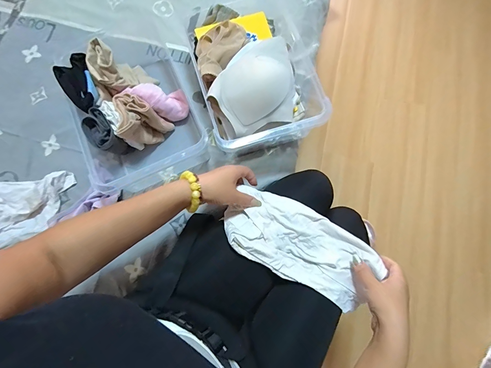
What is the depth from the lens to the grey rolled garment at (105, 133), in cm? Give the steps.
Edges: (89, 109), (128, 153)
Real size across the view ≈ 12.5 cm
Size in the image = √((128 − 89)² + (153 − 109)²) = 59 px
Focal length ≈ 280 px
Depth = focal length × real size / size in the image = 280 × 12.5 / 59 = 59.3 cm
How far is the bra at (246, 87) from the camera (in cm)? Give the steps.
Edges: (207, 99), (294, 77)
Real size across the view ≈ 18.1 cm
Size in the image = √((294 − 207)² + (99 − 77)²) = 90 px
Depth = focal length × real size / size in the image = 280 × 18.1 / 90 = 56.3 cm
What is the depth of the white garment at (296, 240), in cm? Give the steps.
Edges: (237, 189), (388, 274)
Real size across the view ≈ 30.7 cm
Size in the image = √((388 − 237)² + (274 − 189)²) = 173 px
Depth = focal length × real size / size in the image = 280 × 30.7 / 173 = 49.7 cm
